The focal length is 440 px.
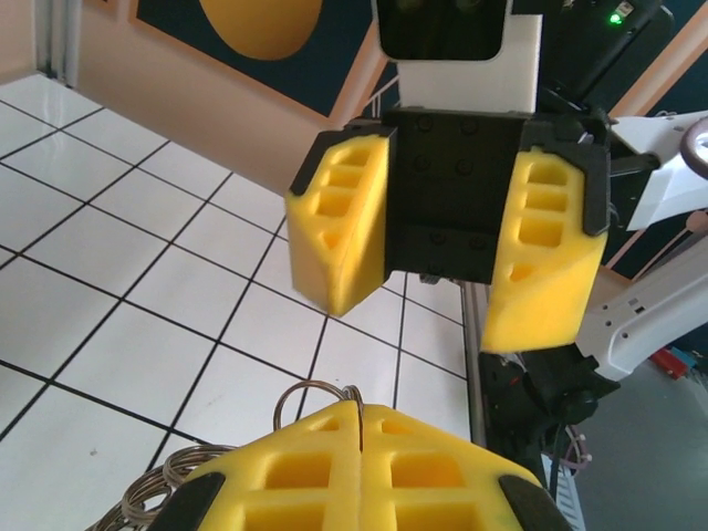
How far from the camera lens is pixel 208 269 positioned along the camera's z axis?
19.57 inches

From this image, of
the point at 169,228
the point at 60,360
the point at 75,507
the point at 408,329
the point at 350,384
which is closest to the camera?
the point at 75,507

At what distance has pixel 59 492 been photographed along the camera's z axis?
11.66 inches

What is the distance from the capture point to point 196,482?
6.2 centimetres

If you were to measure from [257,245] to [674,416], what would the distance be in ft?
2.400

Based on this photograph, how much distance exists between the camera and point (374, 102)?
2.129ft

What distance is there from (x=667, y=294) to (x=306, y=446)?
0.431m

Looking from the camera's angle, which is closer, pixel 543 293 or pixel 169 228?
pixel 543 293

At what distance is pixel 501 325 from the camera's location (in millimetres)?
103

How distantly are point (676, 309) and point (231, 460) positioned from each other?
0.440 metres

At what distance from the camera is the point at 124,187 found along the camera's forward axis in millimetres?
529

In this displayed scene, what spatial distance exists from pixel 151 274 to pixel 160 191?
0.475ft

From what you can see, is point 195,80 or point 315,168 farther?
point 195,80

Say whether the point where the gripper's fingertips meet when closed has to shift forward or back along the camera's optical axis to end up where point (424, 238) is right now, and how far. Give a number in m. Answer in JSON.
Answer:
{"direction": "forward", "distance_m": 0.088}

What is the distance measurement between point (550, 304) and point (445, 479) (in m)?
0.057

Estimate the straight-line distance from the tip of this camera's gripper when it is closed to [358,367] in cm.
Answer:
40.8

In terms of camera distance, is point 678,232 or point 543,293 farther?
point 678,232

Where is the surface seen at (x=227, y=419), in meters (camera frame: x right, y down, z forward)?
(-0.110, 0.134, 0.384)

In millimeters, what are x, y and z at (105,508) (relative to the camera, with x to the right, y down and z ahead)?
(-171, 167, 301)

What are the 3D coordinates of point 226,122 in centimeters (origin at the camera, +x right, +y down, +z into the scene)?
(-20.0, -23.2, 69.3)

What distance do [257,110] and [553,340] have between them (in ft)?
2.131

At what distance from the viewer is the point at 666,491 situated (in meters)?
0.578

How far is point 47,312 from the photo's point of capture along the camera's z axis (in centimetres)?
37.9

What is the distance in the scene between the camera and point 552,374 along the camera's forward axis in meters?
0.449

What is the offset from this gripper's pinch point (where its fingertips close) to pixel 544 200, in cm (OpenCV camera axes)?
(5.3, -5.3, 3.0)

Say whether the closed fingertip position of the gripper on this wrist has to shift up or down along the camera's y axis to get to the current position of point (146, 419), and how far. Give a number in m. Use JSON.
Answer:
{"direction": "down", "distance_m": 0.090}

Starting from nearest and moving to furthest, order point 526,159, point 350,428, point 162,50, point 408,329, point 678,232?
point 350,428 → point 526,159 → point 408,329 → point 162,50 → point 678,232
